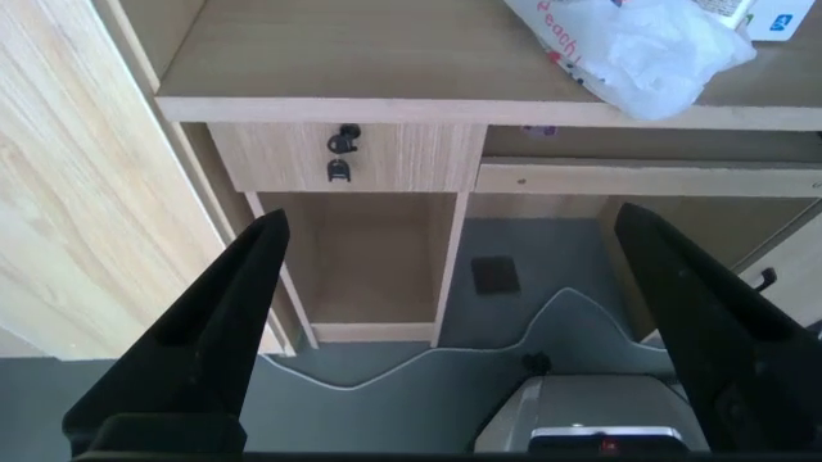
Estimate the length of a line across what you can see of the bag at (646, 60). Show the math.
Actual size ≈ 18.5 cm
Edges: (552, 60), (753, 60)
Size in the image = 753 - 552 = 201 px
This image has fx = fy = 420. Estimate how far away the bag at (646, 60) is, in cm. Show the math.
Distance = focal length · actual size / size in the image = 420 · 18.5 / 201 = 38.7 cm
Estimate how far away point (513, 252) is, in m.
1.102
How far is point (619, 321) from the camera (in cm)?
99.7
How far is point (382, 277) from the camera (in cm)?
91.4
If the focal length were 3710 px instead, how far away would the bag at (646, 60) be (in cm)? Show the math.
Distance = focal length · actual size / size in the image = 3710 · 18.5 / 201 = 341.5 cm
